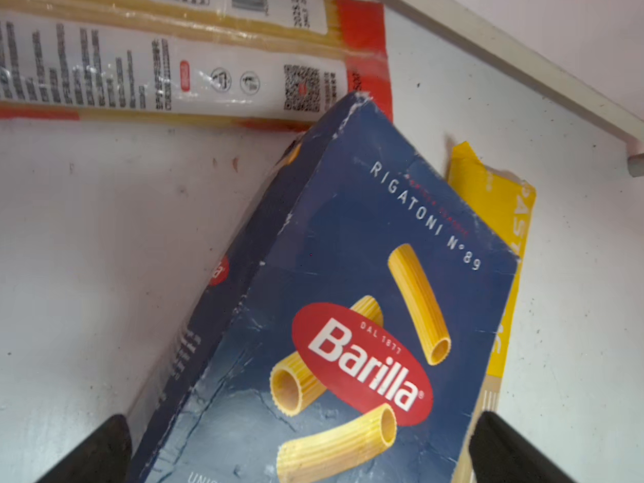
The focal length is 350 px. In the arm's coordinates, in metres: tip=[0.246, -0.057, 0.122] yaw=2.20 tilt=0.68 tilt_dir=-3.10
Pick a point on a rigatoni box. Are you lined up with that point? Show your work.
Rigatoni box: pixel (300, 433)
Spot straight below the gripper: (250, 391)
Gap right in the image: about 0.022 m
Gap up in the image: about -0.019 m
Image right, in the arm's axes = (cos(yaw), sin(yaw)) = (cos(2.20), sin(2.20)) = (-0.589, 0.808)
Image up, in the arm's axes = (-sin(yaw), cos(yaw)) = (-0.808, -0.589)
Move = gap right * image right + gap up * image up = 0.022 * (-0.589, 0.808) + (-0.019) * (-0.808, -0.589) = (0.002, 0.029) m
New position = tip + move = (0.246, -0.057) + (0.002, 0.029) = (0.248, -0.028) m
Distance to move = sqrt(0.002^2 + 0.029^2) = 0.029 m
Lined up (within 0.02 m)? 0.029 >= 0.02, so no
